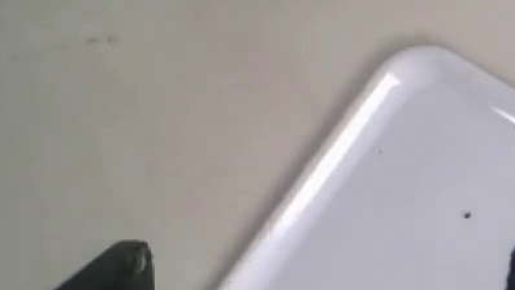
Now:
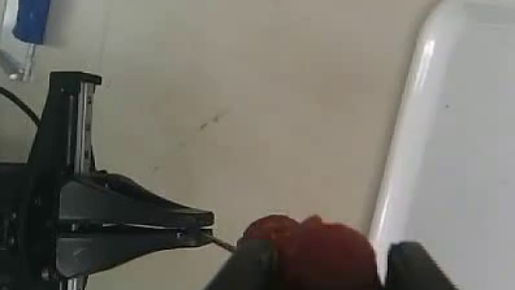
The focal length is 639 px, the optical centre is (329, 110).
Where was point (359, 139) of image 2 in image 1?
[274, 140]
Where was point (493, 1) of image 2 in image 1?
[471, 72]
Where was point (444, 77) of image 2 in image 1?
[390, 121]
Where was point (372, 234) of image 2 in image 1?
[256, 248]
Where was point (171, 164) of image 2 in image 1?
[38, 62]
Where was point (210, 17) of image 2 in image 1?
out of view
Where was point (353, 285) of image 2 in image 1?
moved
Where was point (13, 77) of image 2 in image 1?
out of view
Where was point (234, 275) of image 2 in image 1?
on the gripper
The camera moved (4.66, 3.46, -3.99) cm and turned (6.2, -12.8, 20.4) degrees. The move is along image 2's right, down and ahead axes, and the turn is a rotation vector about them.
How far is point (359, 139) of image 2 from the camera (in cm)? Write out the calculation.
In image 1: (274, 140)
Lens distortion: small
Corrected for the turn = (274, 140) rotated by (-6.2, 12.8, -20.4) degrees = (441, 201)
Disparity in x = 441 - 359 = 82 px
Pixels from centre = 441 - 329 = 112 px
Depth = (focal length × move right - pixels from centre × move ahead) / disparity = (639 × 4.66 - 112 × (-3.99)) / 82 = (2977.74 - (-446.88)) / 82 = 3424.62 / 82 = 41.8 cm
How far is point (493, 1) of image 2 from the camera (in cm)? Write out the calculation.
In image 1: (471, 72)
Lens distortion: small
Corrected for the turn = (471, 72) rotated by (-6.2, 12.8, -20.4) degrees = (615, 63)
Disparity in x = 615 - 493 = 122 px
Pixels from centre = 615 - 329 = 286 px
Depth = (focal length × move right - pixels from centre × move ahead) / disparity = (639 × 4.66 - 286 × (-3.99)) / 122 = (2977.74 - (-1141.14)) / 122 = 4118.88 / 122 = 33.8 cm
